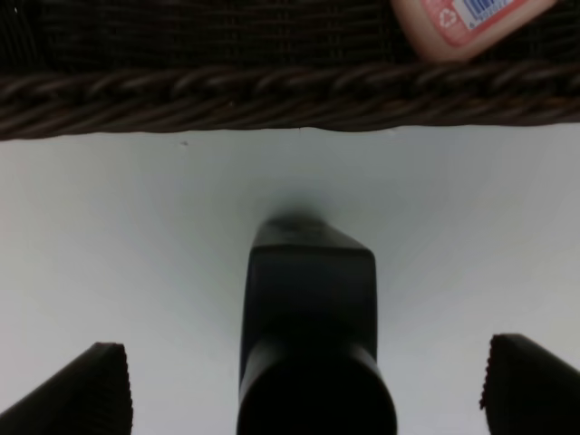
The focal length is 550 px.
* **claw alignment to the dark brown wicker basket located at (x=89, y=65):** 7.9 centimetres to the left, then 4.8 centimetres up
